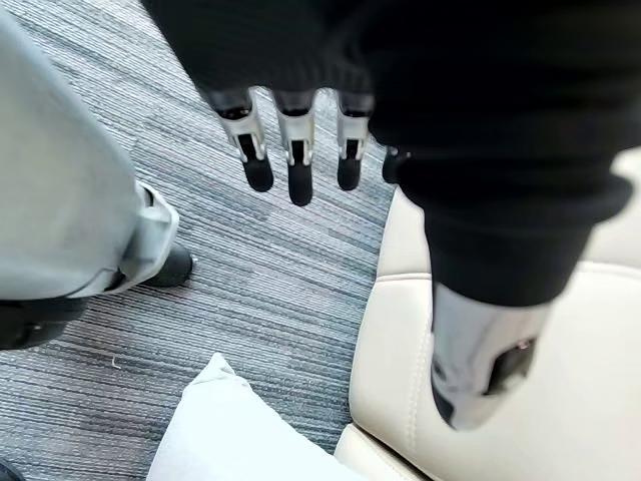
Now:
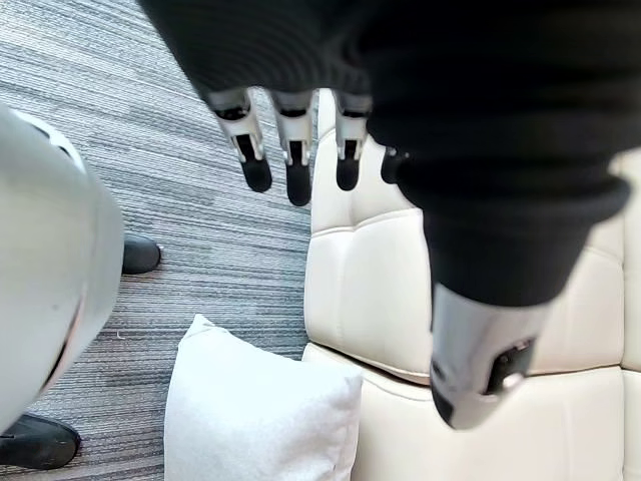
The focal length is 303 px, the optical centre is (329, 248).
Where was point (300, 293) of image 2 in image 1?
[347, 350]
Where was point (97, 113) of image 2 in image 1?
[163, 95]
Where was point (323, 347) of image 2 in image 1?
[373, 439]
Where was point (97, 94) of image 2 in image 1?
[168, 75]
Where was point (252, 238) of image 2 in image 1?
[303, 269]
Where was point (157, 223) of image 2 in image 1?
[198, 230]
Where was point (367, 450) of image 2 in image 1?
out of view
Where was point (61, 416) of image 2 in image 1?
[13, 457]
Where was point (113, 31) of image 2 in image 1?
hidden
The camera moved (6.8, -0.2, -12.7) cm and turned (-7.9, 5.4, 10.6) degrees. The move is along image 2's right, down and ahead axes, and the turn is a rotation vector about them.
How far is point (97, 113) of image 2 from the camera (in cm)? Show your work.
Match in image 1: (163, 95)
Lens distortion: small
Corrected for the turn = (163, 95) rotated by (7.9, -5.4, -10.6) degrees = (74, 68)
Disparity in y = 68 - 113 = -45 px
Pixels from centre = 68 - 248 = -180 px
Depth = (focal length * move down - pixels from centre * move ahead) / disparity = (303 * (-0.2) - (-180) * (-12.7)) / (-45) = (-60.6 - 2286) / (-45) = -2346.6 / (-45) = 52.1 cm
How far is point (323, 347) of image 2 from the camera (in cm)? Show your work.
Match in image 1: (373, 439)
Lens distortion: small
Corrected for the turn = (373, 439) rotated by (7.9, -5.4, -10.6) degrees = (370, 375)
Disparity in x = 370 - 323 = 47 px
Pixels from centre = 370 - 329 = 41 px
Depth = (focal length * move right - pixels from centre * move ahead) / disparity = (303 * 6.8 - 41 * (-12.7)) / 47 = (2060.4 - (-520.7)) / 47 = 2581.1 / 47 = 54.9 cm
